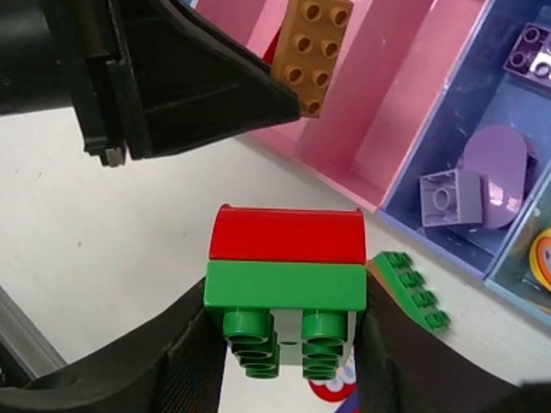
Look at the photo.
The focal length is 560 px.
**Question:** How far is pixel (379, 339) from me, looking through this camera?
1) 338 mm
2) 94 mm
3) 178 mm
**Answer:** 2

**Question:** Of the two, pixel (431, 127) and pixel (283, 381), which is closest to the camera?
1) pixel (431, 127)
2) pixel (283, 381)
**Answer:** 1

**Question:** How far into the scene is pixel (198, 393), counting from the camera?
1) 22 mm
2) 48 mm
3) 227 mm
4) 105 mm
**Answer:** 4

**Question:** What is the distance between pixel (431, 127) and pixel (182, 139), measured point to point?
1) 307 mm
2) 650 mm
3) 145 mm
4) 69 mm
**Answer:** 3

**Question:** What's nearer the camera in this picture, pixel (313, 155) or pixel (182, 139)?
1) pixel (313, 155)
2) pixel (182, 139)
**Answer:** 2

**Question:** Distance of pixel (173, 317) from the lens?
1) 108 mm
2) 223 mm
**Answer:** 1

